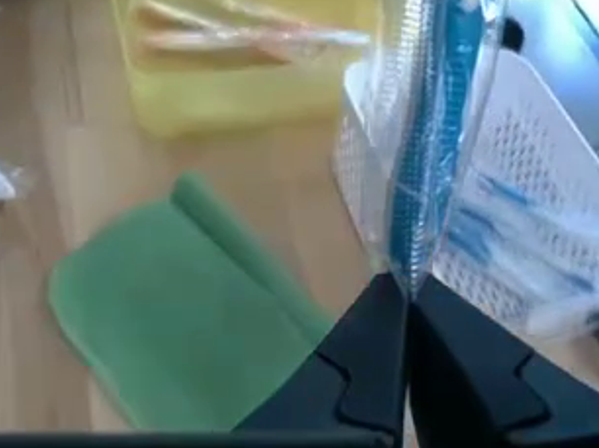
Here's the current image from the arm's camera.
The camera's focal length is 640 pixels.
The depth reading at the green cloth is 36 cm.
